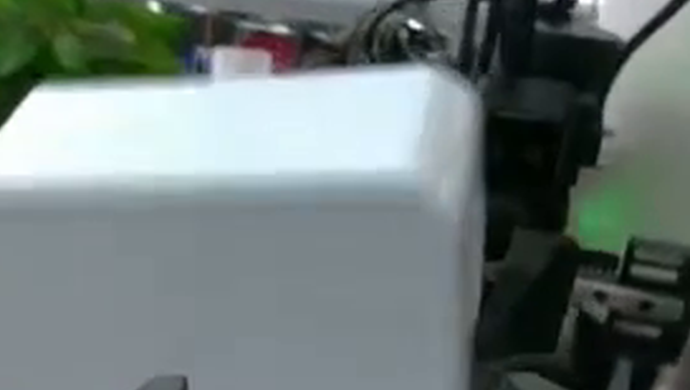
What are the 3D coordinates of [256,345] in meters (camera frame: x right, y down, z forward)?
(-0.027, 0.045, 0.239)

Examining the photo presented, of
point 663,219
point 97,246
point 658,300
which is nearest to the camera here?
point 97,246

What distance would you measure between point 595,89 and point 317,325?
0.796 ft

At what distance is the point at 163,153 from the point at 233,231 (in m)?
0.035

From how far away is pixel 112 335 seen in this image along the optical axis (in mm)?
243

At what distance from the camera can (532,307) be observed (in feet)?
1.242

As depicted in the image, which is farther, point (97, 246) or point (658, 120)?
point (658, 120)

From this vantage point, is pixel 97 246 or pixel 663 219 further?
pixel 663 219

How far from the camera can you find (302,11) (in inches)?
213.81

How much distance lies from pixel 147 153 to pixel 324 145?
5.2 cm

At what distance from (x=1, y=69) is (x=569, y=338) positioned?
16.04 inches

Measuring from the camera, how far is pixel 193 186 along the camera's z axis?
0.225m

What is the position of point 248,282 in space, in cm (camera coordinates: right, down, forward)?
(-2.8, 2.5, 23.1)

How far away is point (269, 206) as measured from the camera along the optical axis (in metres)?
0.222

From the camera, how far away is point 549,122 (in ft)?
1.293

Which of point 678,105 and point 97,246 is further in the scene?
point 678,105

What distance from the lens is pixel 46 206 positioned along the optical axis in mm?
229

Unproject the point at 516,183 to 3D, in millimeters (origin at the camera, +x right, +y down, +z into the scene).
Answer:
(81, -4, 399)

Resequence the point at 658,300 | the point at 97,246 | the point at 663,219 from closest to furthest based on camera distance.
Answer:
the point at 97,246, the point at 658,300, the point at 663,219

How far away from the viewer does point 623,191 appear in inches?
19.60

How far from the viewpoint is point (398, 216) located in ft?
0.724

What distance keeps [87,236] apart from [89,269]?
11 millimetres

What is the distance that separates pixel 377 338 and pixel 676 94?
0.324 meters
